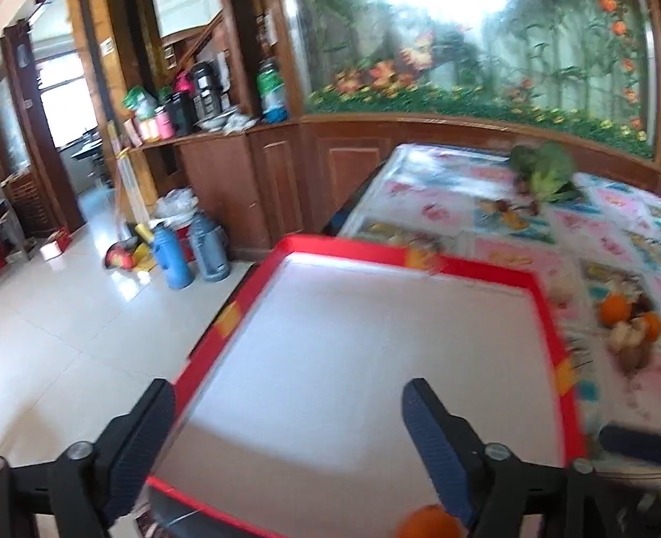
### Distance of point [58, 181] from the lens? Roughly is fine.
About 8 feet.

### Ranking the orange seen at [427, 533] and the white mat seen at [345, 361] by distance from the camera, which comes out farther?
The white mat.

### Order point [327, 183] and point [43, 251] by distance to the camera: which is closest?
Point [327, 183].

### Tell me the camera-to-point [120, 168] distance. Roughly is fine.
About 5 feet.

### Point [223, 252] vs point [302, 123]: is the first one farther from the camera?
Yep.

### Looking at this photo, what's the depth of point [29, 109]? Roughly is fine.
About 6 feet.

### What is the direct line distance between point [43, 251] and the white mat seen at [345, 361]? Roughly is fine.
About 11 feet.

